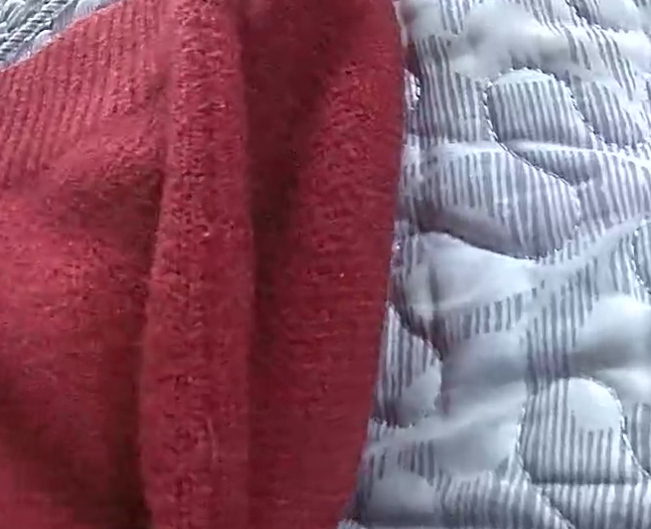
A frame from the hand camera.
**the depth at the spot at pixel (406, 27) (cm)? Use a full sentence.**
Seen from the camera, the spot at pixel (406, 27) lies at a depth of 13.5 centimeters.

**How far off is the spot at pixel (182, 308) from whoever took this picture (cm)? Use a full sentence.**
The camera sees the spot at pixel (182, 308) at a depth of 9.9 centimeters.

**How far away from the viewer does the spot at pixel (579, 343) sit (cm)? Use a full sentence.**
The spot at pixel (579, 343) sits 9.6 centimeters from the camera.

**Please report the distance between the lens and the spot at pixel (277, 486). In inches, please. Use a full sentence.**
Looking through the camera, the spot at pixel (277, 486) is about 3.7 inches away.

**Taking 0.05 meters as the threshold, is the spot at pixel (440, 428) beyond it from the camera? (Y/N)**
Y

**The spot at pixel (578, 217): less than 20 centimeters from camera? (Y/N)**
Y

